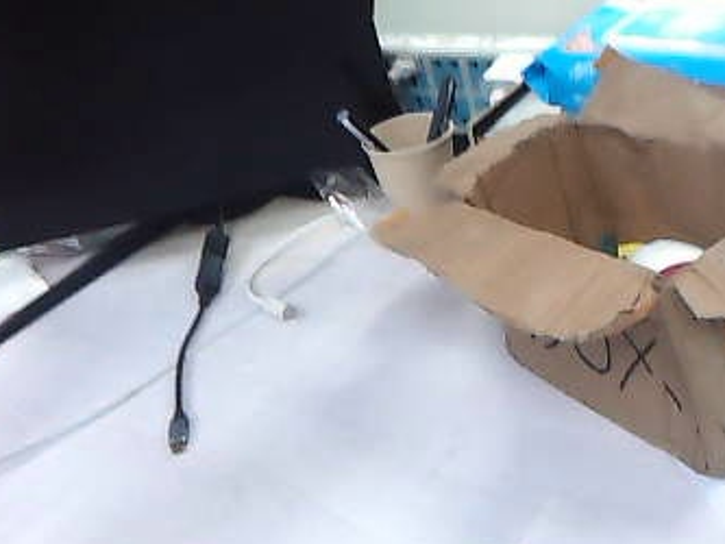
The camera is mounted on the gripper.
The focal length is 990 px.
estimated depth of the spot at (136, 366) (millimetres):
777
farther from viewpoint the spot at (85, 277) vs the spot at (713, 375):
spot at (85, 277)
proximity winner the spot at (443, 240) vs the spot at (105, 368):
spot at (443, 240)
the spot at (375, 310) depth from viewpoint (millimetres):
760
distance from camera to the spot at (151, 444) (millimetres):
690
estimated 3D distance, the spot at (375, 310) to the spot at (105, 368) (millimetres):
205
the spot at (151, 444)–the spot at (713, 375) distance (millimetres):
375
